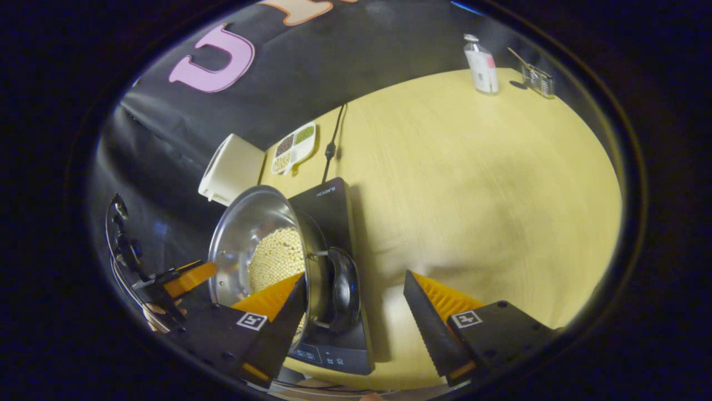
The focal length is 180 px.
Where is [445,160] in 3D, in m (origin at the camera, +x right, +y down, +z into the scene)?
(0.139, -0.080, 0.248)

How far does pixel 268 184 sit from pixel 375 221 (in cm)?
35.8

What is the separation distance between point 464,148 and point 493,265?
7.97 inches

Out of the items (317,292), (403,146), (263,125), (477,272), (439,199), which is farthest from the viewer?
(263,125)

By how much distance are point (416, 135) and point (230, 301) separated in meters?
0.491

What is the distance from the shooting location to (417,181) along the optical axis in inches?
10.20

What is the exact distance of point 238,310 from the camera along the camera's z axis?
67 millimetres

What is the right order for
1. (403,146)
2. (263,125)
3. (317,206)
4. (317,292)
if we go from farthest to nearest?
(263,125), (403,146), (317,206), (317,292)

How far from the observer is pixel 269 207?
0.255 meters

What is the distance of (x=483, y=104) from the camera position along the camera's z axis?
0.792ft

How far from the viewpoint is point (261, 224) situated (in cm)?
27.6

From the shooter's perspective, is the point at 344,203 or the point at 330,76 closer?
the point at 344,203

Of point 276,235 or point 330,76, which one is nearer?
point 276,235

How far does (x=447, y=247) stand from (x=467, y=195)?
8.6cm

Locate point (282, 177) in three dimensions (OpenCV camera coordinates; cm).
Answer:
(-19.7, -8.2, 43.8)

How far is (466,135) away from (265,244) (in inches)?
16.03

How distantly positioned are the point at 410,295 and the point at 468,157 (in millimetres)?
237

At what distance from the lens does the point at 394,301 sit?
0.671ft

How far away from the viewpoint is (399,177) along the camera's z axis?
276mm

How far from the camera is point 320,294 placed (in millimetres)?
137

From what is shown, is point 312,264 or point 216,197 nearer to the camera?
point 312,264

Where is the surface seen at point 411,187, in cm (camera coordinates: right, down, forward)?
(8.3, -3.0, 25.9)

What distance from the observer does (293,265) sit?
0.754ft
